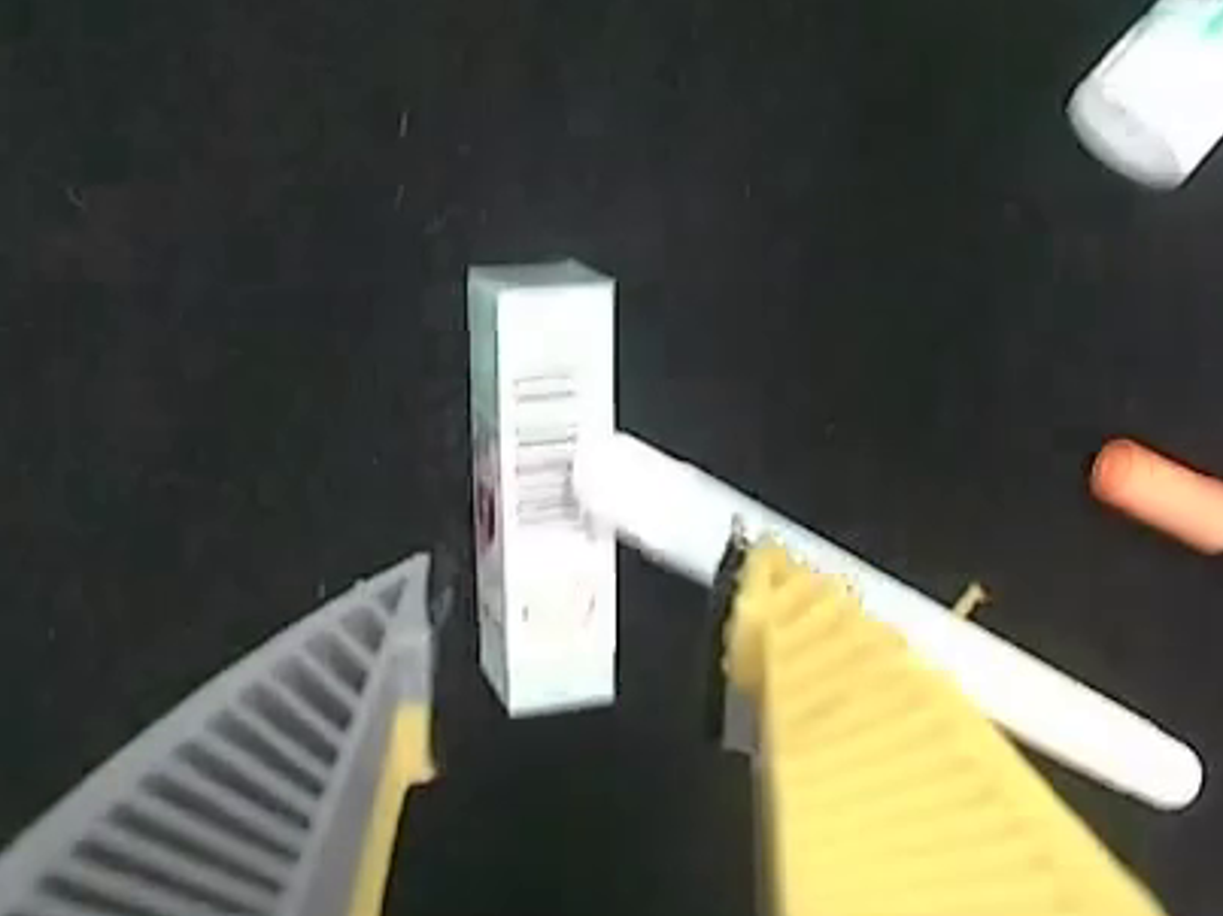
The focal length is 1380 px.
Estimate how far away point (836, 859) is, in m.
0.09
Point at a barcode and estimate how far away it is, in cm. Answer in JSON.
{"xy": [544, 407], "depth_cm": 18.2}
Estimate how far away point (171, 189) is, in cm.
17.7
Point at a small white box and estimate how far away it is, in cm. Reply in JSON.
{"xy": [538, 316], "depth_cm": 18.0}
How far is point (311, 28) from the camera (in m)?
0.18
